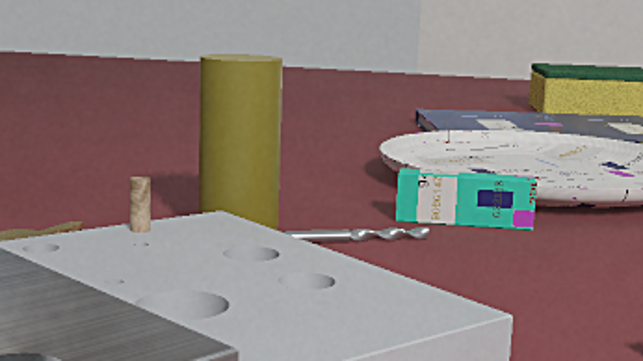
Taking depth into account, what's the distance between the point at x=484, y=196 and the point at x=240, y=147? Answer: 0.114 m
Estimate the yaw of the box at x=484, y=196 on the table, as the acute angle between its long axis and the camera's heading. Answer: 83 deg
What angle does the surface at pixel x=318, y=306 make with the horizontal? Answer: 0 deg
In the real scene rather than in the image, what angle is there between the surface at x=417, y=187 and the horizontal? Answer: 90 deg
